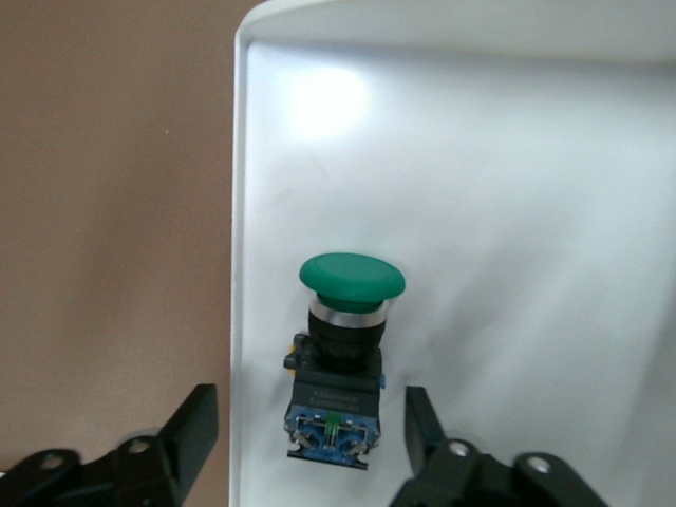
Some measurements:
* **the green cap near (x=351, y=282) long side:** 4.5 centimeters
